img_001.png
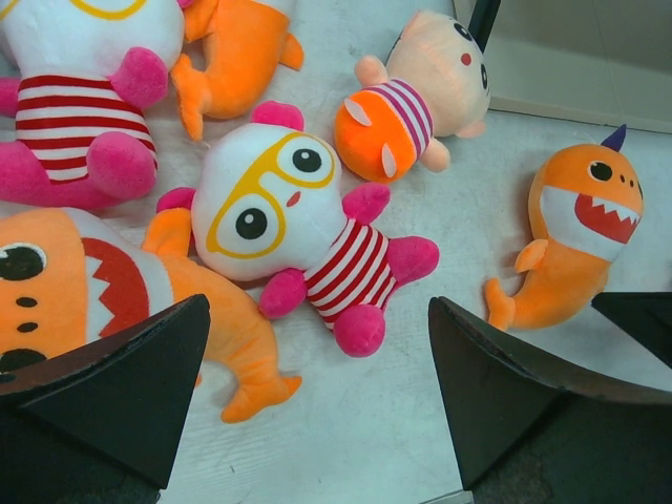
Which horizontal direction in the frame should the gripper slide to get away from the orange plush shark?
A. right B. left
B. left
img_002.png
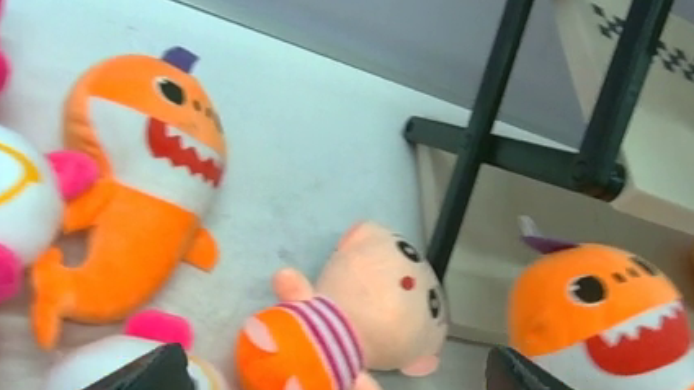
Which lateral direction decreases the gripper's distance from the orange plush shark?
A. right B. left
B. left
